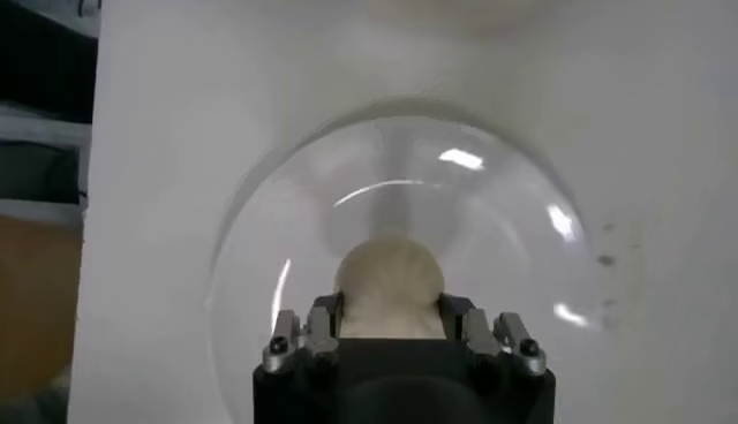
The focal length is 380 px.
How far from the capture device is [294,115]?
31.8cm

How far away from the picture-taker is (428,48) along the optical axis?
330mm

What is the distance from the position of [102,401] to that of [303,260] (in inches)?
7.70

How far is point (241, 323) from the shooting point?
0.998ft

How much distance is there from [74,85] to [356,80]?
2.265ft

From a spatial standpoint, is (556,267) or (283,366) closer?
(283,366)

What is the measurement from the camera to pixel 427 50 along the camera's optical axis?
0.33m

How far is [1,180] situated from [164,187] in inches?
29.24

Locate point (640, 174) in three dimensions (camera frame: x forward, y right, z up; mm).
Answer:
(350, 250, 37)

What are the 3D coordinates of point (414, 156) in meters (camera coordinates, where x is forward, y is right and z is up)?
(0.306, 0.033, 0.047)

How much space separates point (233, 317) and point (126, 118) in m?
0.18

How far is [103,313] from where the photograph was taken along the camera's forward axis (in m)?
0.30

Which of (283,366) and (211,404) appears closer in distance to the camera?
(283,366)

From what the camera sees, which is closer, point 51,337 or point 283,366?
point 283,366

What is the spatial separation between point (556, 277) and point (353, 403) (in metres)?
0.26

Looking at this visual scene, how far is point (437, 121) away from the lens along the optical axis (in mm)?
330

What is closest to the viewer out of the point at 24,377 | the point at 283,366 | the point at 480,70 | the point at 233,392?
the point at 283,366

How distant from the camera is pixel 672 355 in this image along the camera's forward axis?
0.35 meters

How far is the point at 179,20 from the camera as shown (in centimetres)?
31.0

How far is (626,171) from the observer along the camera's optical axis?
34.9 cm

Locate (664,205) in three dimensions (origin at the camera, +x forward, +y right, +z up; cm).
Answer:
(35.3, 27.5, 0.7)

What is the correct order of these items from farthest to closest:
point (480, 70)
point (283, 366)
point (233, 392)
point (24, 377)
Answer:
1. point (24, 377)
2. point (480, 70)
3. point (233, 392)
4. point (283, 366)

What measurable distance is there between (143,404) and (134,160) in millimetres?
198
